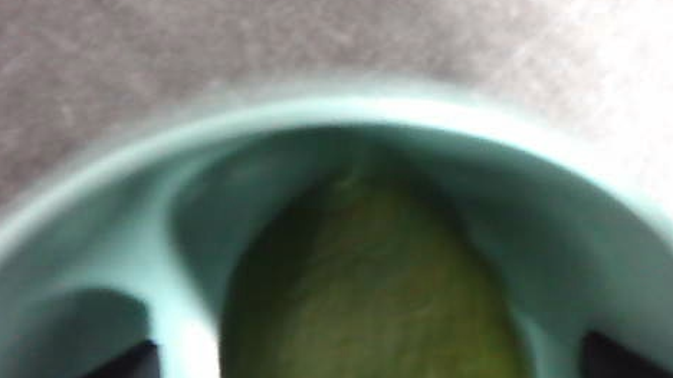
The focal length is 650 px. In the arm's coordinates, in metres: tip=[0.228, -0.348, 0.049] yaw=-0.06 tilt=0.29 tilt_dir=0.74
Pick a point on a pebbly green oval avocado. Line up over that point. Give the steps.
Pebbly green oval avocado: pixel (374, 362)
Going straight down, the gripper lands at: (379, 354)
Error right in the image ≈ -0.007 m
Error up in the image ≈ 0.012 m
Image right, in the arm's axes = (cos(yaw), sin(yaw)) = (cos(-0.06), sin(-0.06)) = (0.998, -0.060)
Image up, in the arm's axes = (-sin(yaw), cos(yaw)) = (0.060, 0.998)
Move = error right * image right + error up * image up = -0.007 * (0.998, -0.060) + 0.012 * (0.060, 0.998) = (-0.006, 0.012) m
Goal = tip + move = (0.228, -0.348) + (-0.006, 0.012) = (0.222, -0.336) m
Distance to move = sqrt((-0.006)^2 + 0.012^2) = 0.013 m
Lined up already (within 0.02 m)? 0.013 < 0.02, so yes
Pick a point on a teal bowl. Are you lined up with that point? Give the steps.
Teal bowl: pixel (87, 269)
Going straight down, the gripper lands at: (379, 354)
Error right in the image ≈ -0.050 m
Error up in the image ≈ 0.019 m
Image right, in the arm's axes = (cos(yaw), sin(yaw)) = (cos(-0.06), sin(-0.06)) = (0.998, -0.060)
Image up, in the arm's axes = (-sin(yaw), cos(yaw)) = (0.060, 0.998)
Move = error right * image right + error up * image up = -0.050 * (0.998, -0.060) + 0.019 * (0.060, 0.998) = (-0.049, 0.022) m
Goal = tip + move = (0.228, -0.348) + (-0.049, 0.022) = (0.179, -0.326) m
Distance to move = sqrt((-0.049)^2 + 0.022^2) = 0.054 m
Lined up (within 0.02 m)? 0.054 >= 0.02, so no
